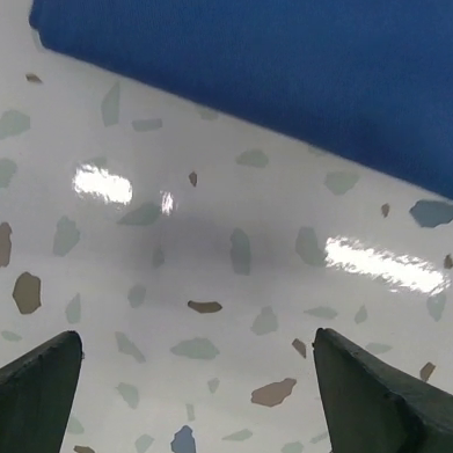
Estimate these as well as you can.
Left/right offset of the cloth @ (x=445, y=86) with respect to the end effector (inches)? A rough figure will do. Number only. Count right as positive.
+3

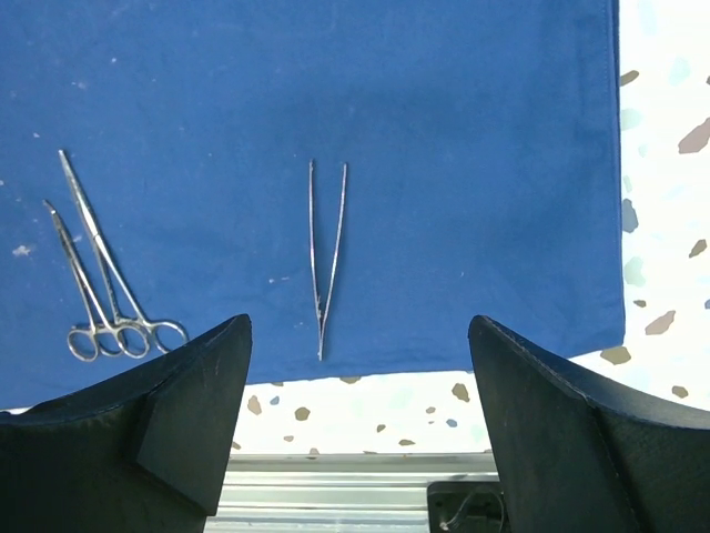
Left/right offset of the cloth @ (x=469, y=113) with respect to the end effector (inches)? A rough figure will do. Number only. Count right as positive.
+2

